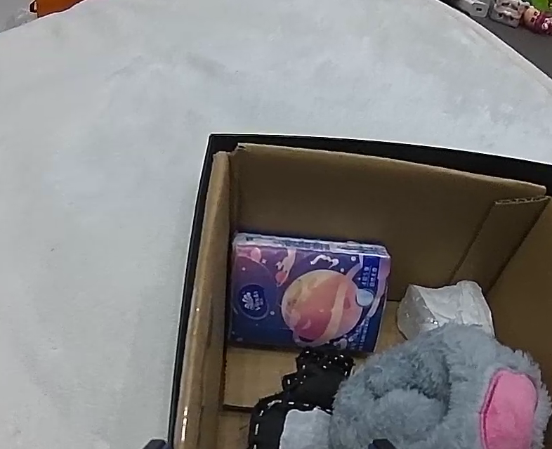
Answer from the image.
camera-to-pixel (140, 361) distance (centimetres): 26.3
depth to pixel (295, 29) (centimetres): 53.4
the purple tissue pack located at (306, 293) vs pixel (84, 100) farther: pixel (84, 100)
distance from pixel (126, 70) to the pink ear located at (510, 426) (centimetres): 43.9
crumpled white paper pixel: (447, 307)
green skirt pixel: no green skirt visible
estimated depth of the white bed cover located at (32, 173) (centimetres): 37.0
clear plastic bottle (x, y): not visible
